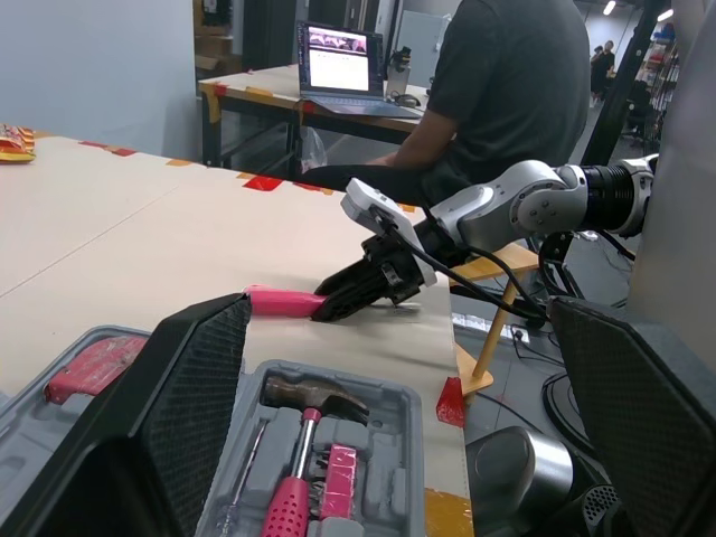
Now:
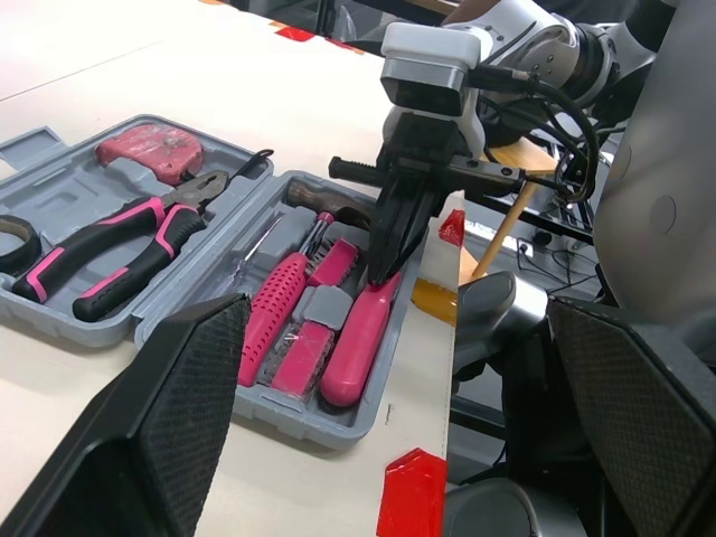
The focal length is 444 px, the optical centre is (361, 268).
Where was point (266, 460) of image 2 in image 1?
out of view
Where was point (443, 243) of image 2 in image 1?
[443, 426]
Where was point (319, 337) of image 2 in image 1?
out of view
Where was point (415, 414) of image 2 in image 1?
out of view
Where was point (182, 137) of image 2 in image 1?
hidden
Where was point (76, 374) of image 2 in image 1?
out of view
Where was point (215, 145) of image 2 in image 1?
hidden
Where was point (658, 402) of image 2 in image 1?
on the gripper
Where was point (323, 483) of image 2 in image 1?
out of view
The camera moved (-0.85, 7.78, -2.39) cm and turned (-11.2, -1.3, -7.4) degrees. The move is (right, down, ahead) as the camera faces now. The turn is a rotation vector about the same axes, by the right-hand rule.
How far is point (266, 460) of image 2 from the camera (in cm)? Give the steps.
In image 1: out of view, so can't triangulate
Depth ≈ 19.3 cm
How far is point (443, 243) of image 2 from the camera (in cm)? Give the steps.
In image 1: (443, 426)
Lens distortion: small
Without the rotation = (443, 426) rotated by (11.2, 1.3, 7.4) degrees = (434, 343)
Shift in y = 343 - 243 = 100 px
Pixels from centre = 343 - 268 = 75 px
Depth = (focal length × move down - pixels from centre × move ahead) / shift = (444 × 7.78 - 75 × (-2.39)) / 100 = (3454.32 - (-179.25)) / 100 = 3633.57 / 100 = 36.3 cm
